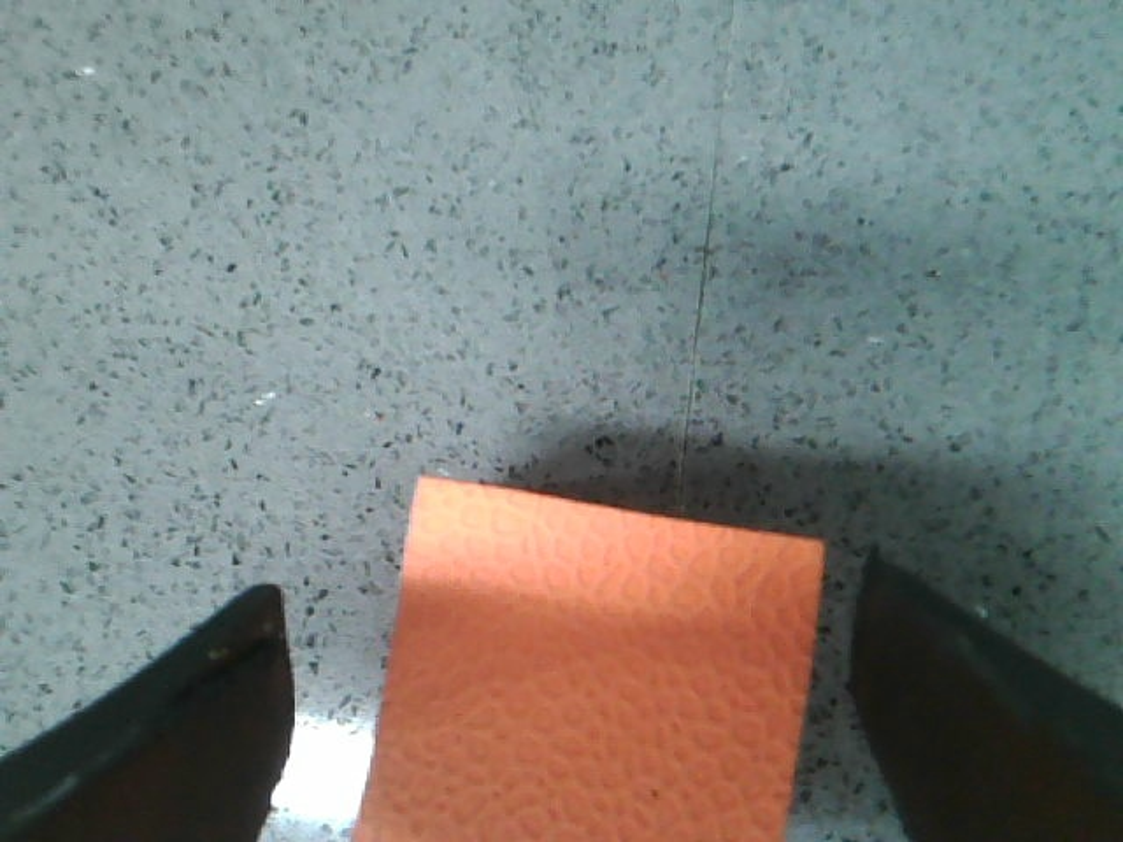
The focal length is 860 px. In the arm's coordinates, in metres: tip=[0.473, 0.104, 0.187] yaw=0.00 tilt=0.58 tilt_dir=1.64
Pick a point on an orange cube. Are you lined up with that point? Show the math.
Orange cube: pixel (597, 674)
Spot straight below the gripper: (580, 635)
Gap right in the picture ~ 0.003 m
Gap up in the picture ~ -0.006 m
Picture right, in the arm's axes = (cos(yaw), sin(yaw)) = (cos(0.00), sin(0.00)) = (1.000, 0.000)
Picture up, in the arm's axes = (-sin(yaw), cos(yaw)) = (0.000, 1.000)
Move = gap right * picture right + gap up * picture up = 0.003 * (1.000, 0.000) + (-0.006) * (0.000, 1.000) = (0.003, -0.006) m
Target = tip + move = (0.473, 0.104) + (0.003, -0.006) = (0.476, 0.098) m
Length of the move = sqrt(0.003**2 + (-0.006)**2) = 0.007 m
Lined up (within 0.02 m)? 0.007 < 0.02, so yes
